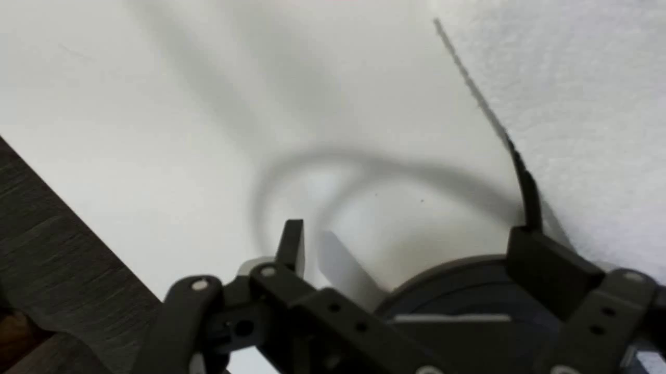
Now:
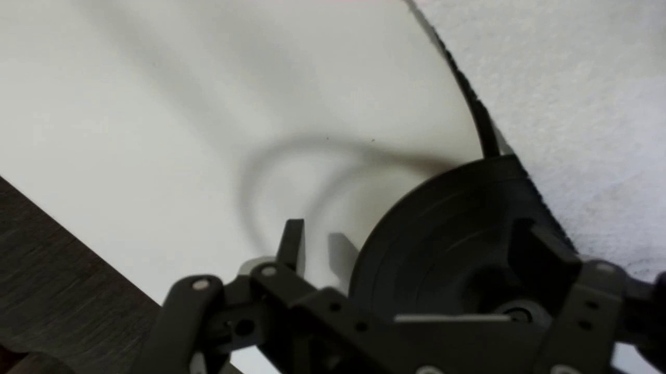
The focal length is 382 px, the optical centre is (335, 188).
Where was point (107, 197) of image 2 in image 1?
[154, 228]
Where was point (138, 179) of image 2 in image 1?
[185, 215]
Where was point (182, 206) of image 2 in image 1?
[224, 244]
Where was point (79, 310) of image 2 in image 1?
[107, 299]
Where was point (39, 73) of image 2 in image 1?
[107, 110]
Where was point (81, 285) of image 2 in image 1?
[112, 276]
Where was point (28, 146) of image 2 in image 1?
[88, 174]
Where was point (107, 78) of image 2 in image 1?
[169, 120]
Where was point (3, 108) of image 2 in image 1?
[70, 138]
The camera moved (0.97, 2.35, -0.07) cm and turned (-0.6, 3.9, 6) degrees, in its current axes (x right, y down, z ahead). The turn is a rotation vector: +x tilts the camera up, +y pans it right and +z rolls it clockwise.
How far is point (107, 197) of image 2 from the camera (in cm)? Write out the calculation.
In image 1: (154, 228)
Lens distortion: small
Corrected for the turn = (154, 228) rotated by (0.6, -3.9, -6) degrees = (127, 246)
Shift in y = 246 - 197 = 49 px
Pixels from centre = 246 - 188 = 58 px
Depth = (focal length · move down - pixels from centre · move ahead) / shift = (382 · 2.35 - 58 · (-0.07)) / 49 = (897.7 - (-4.06)) / 49 = 901.76 / 49 = 18.4 cm
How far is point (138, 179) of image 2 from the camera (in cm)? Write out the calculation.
In image 1: (185, 215)
Lens distortion: small
Corrected for the turn = (185, 215) rotated by (0.6, -3.9, -6) degrees = (158, 229)
Shift in y = 229 - 179 = 50 px
Pixels from centre = 229 - 188 = 41 px
Depth = (focal length · move down - pixels from centre · move ahead) / shift = (382 · 2.35 - 41 · (-0.07)) / 50 = (897.7 - (-2.87)) / 50 = 900.57 / 50 = 18.0 cm
